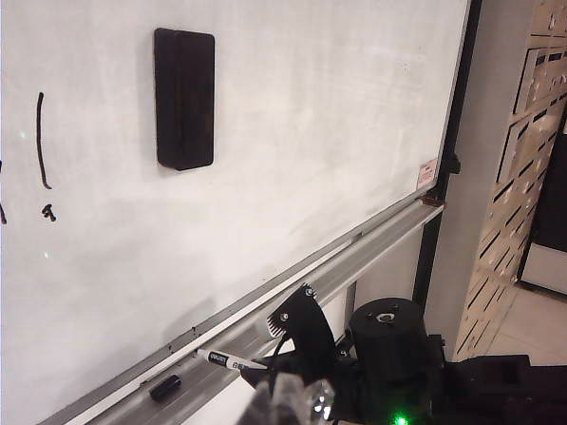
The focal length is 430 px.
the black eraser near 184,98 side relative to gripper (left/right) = left
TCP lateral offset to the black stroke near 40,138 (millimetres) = left 198
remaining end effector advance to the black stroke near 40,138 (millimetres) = 253
